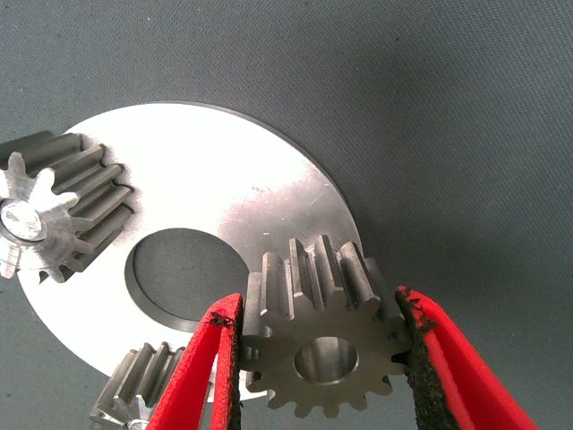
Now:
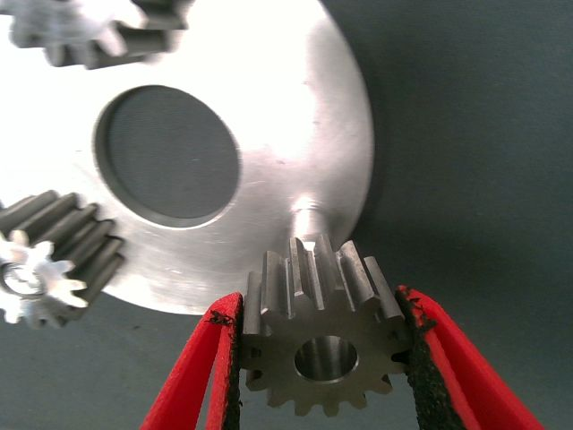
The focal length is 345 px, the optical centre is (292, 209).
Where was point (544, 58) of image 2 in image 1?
[481, 221]
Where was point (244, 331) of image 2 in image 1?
on the gripper
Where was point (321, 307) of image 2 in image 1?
moved
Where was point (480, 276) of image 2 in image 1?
hidden
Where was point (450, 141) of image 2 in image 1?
[414, 283]
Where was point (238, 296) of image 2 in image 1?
on the gripper
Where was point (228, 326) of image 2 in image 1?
on the gripper
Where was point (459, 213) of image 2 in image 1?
hidden
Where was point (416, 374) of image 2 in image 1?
on the gripper
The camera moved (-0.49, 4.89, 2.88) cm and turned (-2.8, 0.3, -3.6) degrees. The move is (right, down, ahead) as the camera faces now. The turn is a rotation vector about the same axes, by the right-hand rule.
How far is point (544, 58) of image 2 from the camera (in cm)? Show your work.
In image 1: (481, 221)
Lens distortion: small
With the camera's turn undone = (481, 221) rotated by (2.8, -0.3, 3.6) degrees = (478, 216)
Shift in y = 216 - 58 = 158 px
Pixels from centre = 216 - 209 = 7 px
Depth = (focal length * move down - pixels from centre * move ahead) / shift = (345 * 4.89 - 7 * 2.88) / 158 = (1687.05 - 20.16) / 158 = 1666.89 / 158 = 10.5 cm
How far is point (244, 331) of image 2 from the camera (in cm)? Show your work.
In image 1: it moves with the camera, so can't triangulate
Depth by eye ~ 8.0 cm
